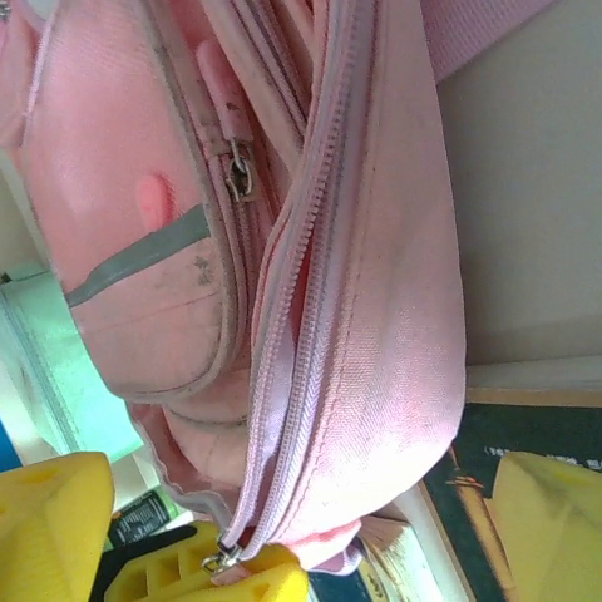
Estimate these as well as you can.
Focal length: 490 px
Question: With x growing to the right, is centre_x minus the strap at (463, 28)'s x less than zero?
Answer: yes

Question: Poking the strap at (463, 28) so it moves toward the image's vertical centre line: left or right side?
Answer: right

